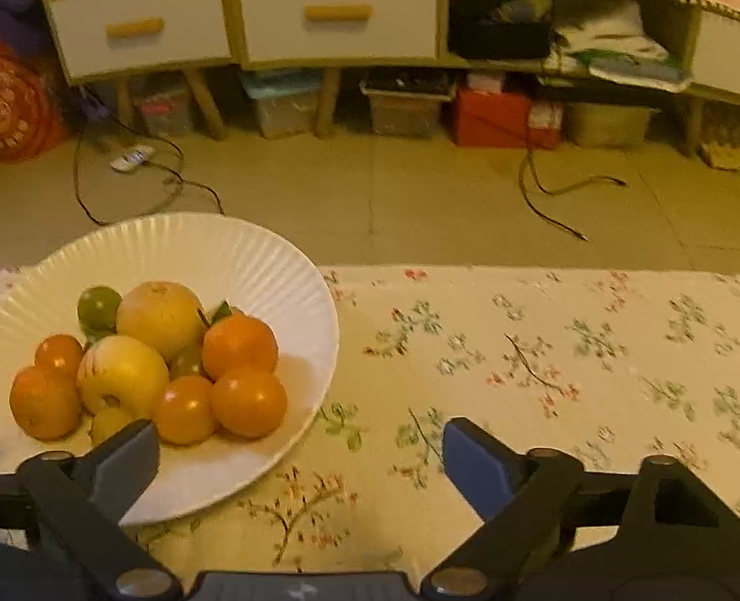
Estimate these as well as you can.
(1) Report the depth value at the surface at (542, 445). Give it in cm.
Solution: 26.4 centimeters
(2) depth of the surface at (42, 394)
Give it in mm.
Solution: 220 millimeters
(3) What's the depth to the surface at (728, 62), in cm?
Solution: 87.0 centimeters
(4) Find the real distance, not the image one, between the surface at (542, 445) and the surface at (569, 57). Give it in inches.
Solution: 35.2 inches
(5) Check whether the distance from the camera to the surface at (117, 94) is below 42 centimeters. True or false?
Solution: false
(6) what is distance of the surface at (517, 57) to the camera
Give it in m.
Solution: 0.917 meters
